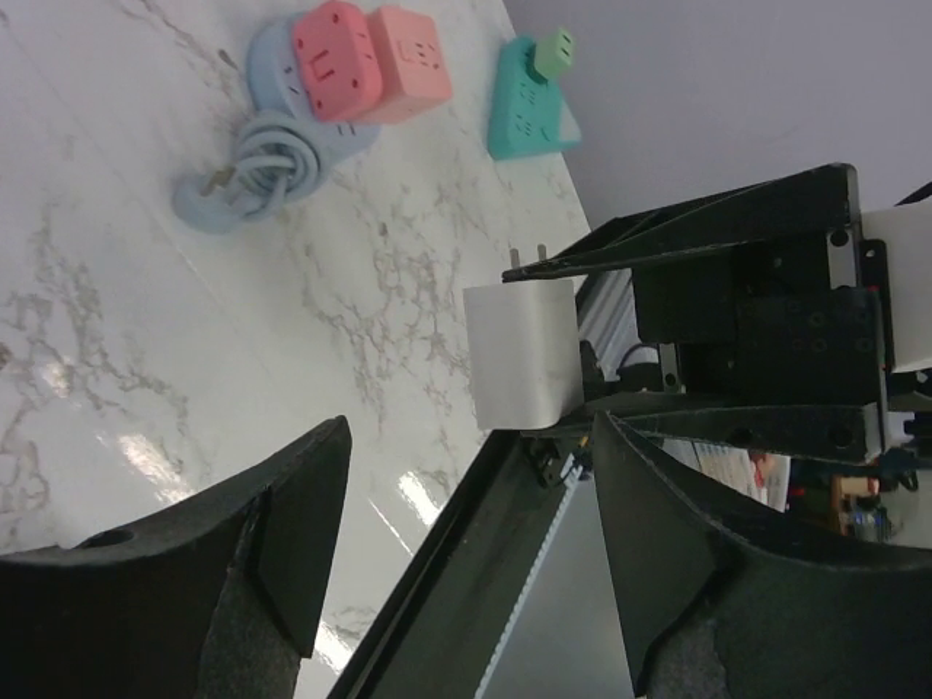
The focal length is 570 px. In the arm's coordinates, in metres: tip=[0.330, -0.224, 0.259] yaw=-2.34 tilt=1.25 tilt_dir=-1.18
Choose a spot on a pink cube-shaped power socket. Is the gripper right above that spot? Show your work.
Pink cube-shaped power socket: pixel (341, 76)
Where the gripper would land: (126, 440)
Offset right in the image ≈ 0.080 m
Offset up in the image ≈ 0.231 m
Image right, in the arm's axes = (cos(yaw), sin(yaw)) = (cos(-2.34), sin(-2.34)) = (-0.696, -0.718)
Image up, in the arm's axes = (-sin(yaw), cos(yaw)) = (0.718, -0.696)
Move = offset right × image right + offset up × image up = 0.080 × (-0.696, -0.718) + 0.231 × (0.718, -0.696) = (0.110, -0.218) m
Target = tip + move = (0.330, -0.224) + (0.110, -0.218) = (0.440, -0.442) m
Length of the move = √(0.110² + (-0.218)²) = 0.244 m
Lined up (within 0.02 m)? 0.244 ≥ 0.02, so no
